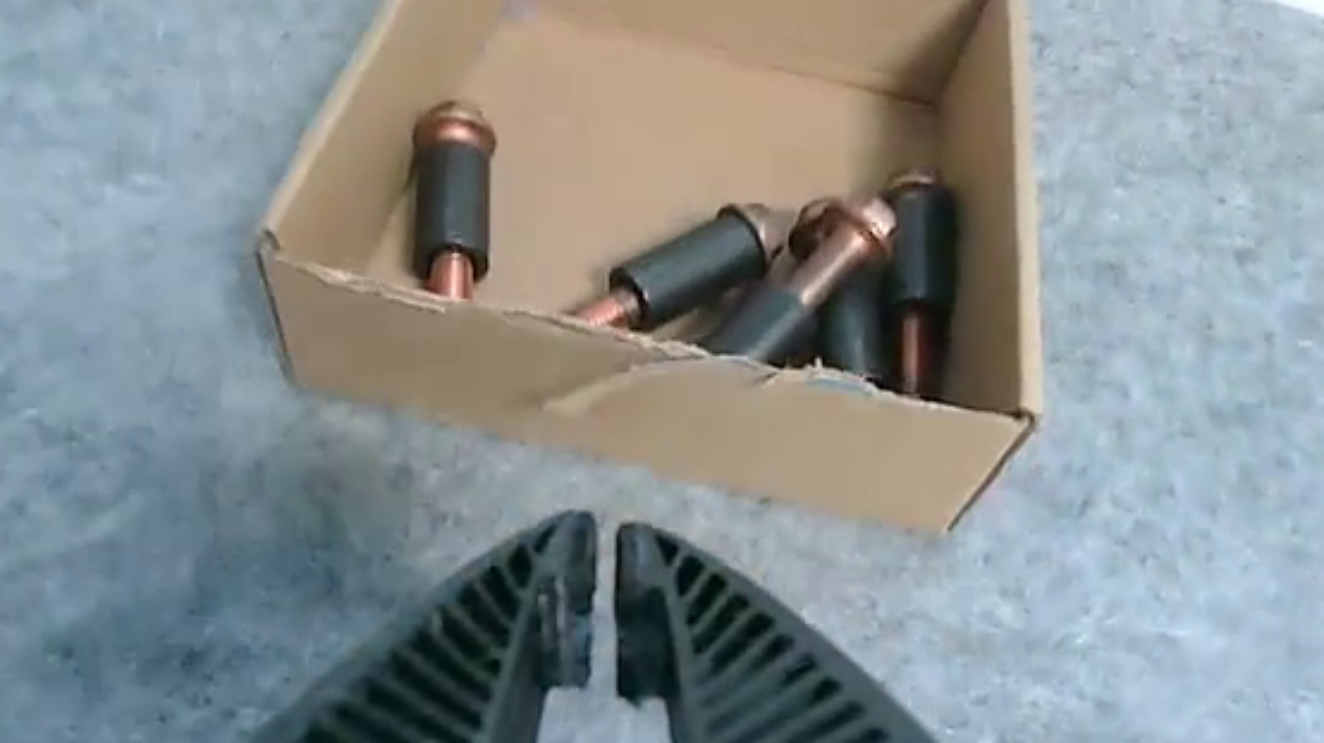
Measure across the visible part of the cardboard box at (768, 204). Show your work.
True size: about 15.3 cm
Endpoints: (331, 97), (1036, 271)
Size in the image = sqrt((1036 - 331)^2 + (271 - 97)^2) = 726 px
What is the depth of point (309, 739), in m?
0.087
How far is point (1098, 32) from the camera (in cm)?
38.3
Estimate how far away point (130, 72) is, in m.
0.297
